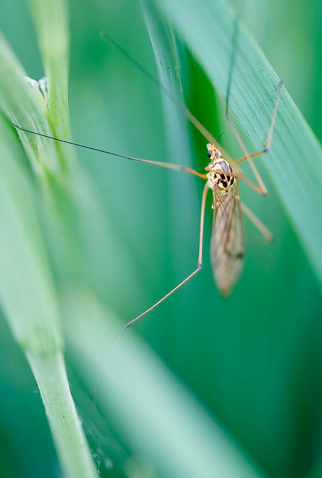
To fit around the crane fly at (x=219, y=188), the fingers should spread 3 centimetres.
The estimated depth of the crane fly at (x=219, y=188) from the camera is 6 centimetres.
